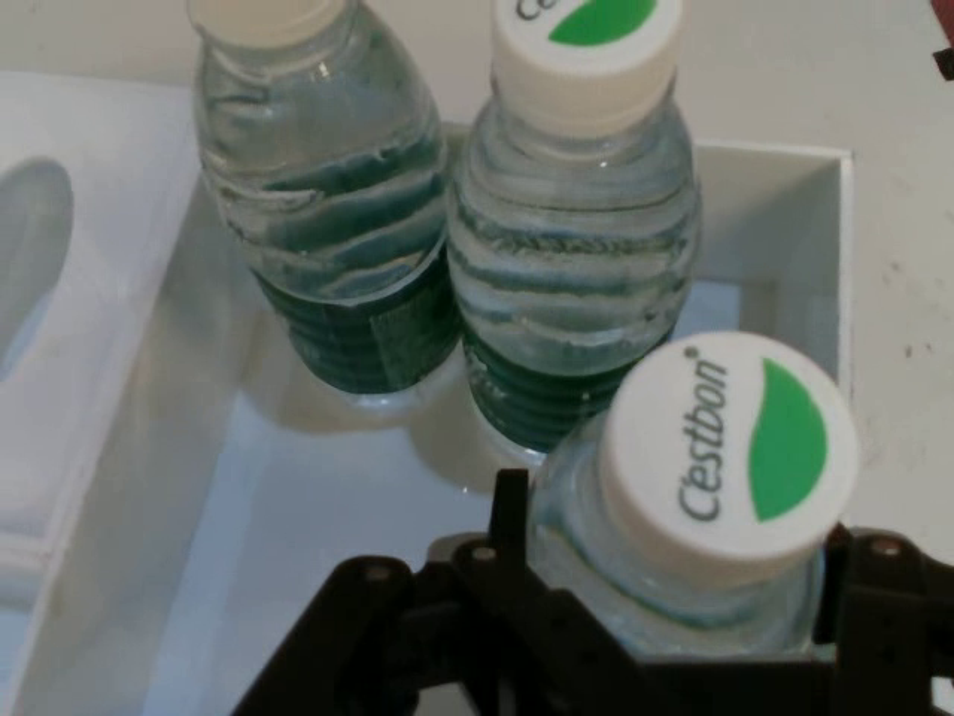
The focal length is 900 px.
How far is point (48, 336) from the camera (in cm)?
25.9
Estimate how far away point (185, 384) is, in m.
0.287
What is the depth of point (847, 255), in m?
0.253
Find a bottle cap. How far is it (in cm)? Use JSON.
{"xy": [731, 443], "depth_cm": 12.5}
